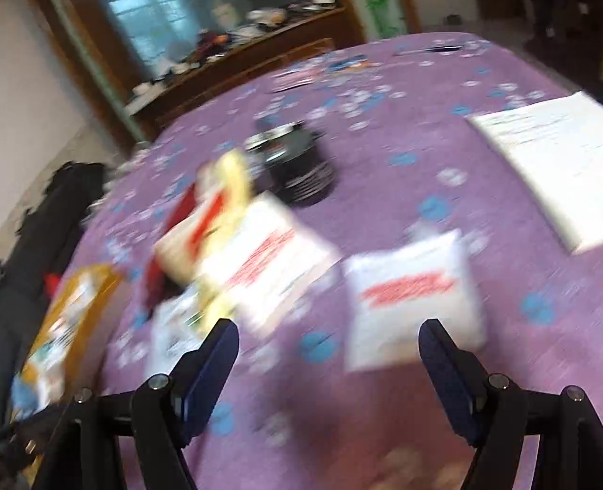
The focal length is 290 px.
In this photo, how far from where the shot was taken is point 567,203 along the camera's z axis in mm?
140

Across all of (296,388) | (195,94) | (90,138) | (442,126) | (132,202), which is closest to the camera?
(296,388)

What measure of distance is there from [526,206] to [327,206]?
0.165m

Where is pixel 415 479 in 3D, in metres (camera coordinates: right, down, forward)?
(0.051, 0.113, 0.098)

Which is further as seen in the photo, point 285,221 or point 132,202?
point 132,202

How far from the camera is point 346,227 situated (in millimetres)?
226

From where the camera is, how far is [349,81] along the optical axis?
435mm

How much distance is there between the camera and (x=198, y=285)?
0.677 ft

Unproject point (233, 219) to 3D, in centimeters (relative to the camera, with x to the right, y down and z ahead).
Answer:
(-5.2, -2.0, 22.1)

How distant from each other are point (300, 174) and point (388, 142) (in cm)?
10.6

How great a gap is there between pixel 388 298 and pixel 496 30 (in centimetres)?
404.5

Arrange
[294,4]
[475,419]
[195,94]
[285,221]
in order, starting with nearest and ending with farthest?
[475,419] → [285,221] → [294,4] → [195,94]

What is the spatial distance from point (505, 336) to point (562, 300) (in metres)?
0.044

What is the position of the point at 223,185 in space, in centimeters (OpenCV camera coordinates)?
(-7.1, -5.3, 25.1)

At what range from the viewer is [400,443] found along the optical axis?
115 millimetres

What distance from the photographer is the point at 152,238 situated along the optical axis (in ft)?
1.179

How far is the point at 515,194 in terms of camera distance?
175 mm

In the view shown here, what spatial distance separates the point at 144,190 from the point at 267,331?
1.462ft

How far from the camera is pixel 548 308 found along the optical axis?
11.8 centimetres

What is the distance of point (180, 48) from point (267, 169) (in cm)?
145.0

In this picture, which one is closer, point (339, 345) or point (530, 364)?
point (530, 364)

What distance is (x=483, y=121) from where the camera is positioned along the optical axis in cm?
23.4

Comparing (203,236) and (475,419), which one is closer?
(475,419)
